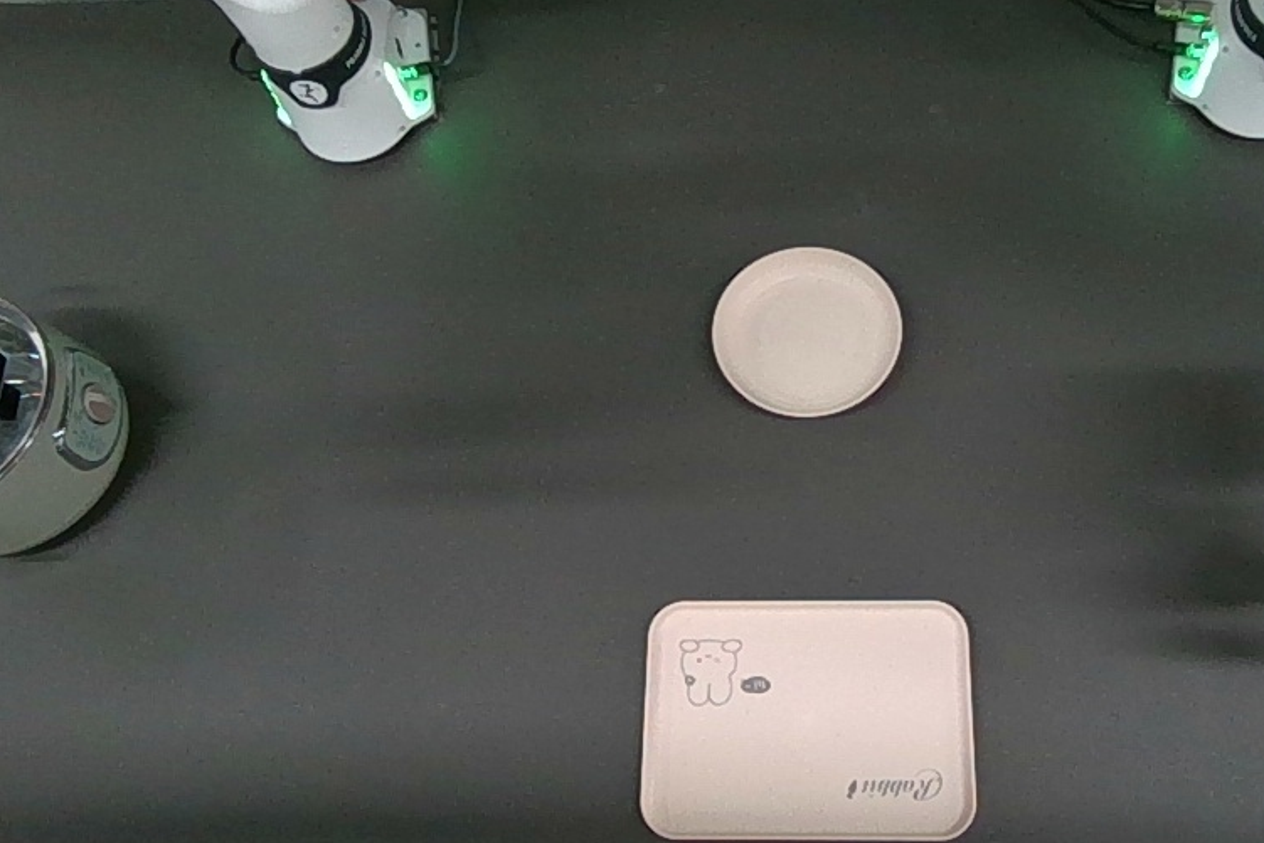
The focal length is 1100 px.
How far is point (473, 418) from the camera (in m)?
1.150
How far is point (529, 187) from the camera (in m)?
1.245
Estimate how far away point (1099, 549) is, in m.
1.071
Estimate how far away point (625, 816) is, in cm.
100.1
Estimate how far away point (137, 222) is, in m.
1.253
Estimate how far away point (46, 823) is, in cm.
102.3
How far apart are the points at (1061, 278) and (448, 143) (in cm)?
71.1
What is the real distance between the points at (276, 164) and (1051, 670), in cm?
102.7
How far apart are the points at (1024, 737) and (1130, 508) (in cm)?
25.1
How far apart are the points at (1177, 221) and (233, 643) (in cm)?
106.9
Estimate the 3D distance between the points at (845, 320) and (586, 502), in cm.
33.2
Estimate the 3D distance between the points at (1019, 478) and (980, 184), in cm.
34.8
